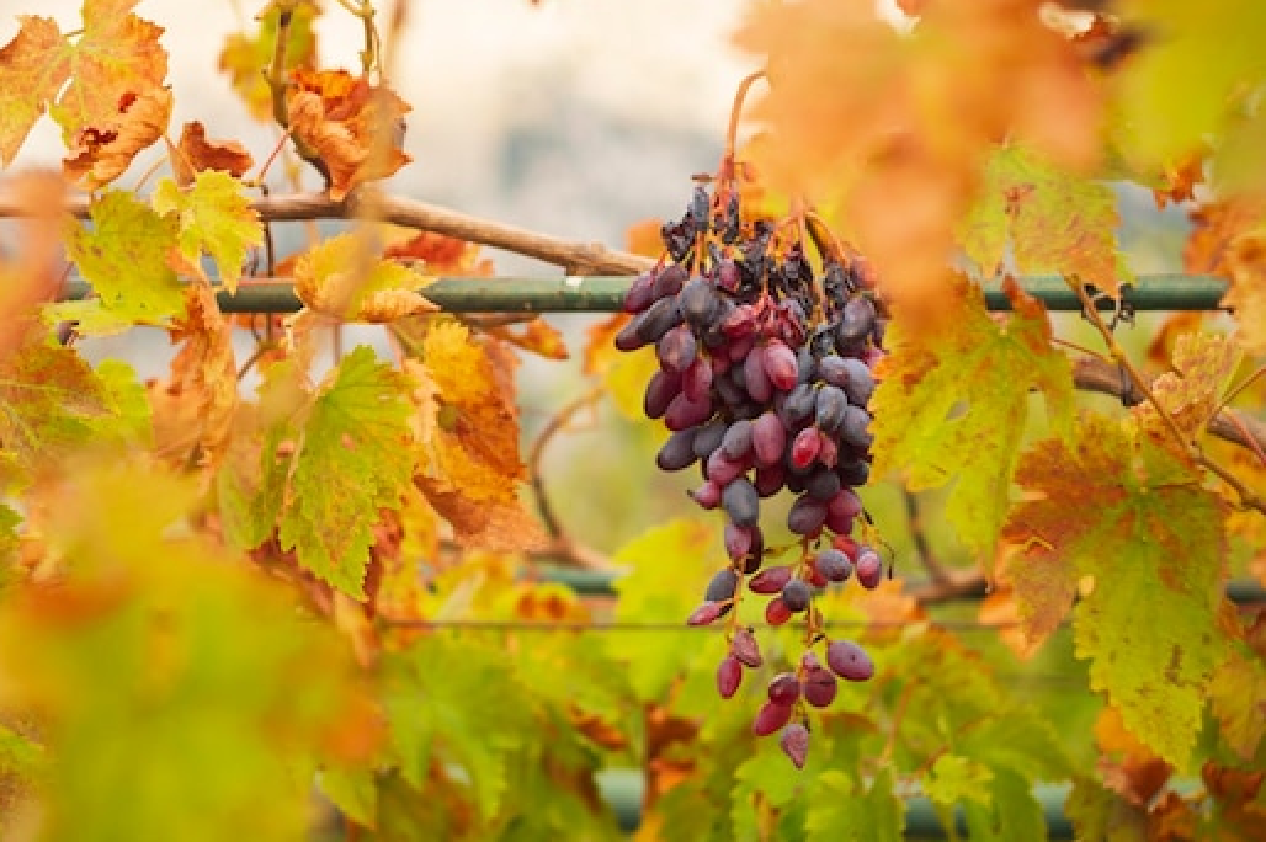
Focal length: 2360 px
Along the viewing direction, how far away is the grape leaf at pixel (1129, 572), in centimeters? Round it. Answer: ~99 cm
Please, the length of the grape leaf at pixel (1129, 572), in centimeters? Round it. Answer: ~15 cm
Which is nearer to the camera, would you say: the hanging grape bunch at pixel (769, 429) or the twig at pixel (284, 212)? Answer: the hanging grape bunch
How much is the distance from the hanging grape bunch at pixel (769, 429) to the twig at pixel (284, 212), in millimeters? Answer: ~296 mm
